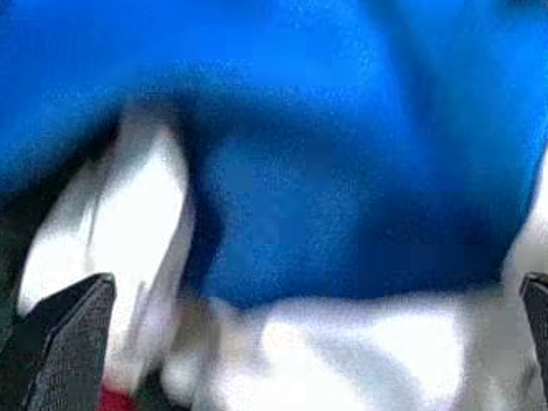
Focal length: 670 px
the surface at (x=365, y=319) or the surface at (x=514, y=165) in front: the surface at (x=514, y=165)
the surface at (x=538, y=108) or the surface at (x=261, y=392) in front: the surface at (x=538, y=108)
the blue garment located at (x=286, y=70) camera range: 0.124 m
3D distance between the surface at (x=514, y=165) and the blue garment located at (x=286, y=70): 0.045 m
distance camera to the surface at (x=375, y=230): 0.137 m
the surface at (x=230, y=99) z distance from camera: 0.127 m
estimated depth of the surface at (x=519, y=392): 0.133 m
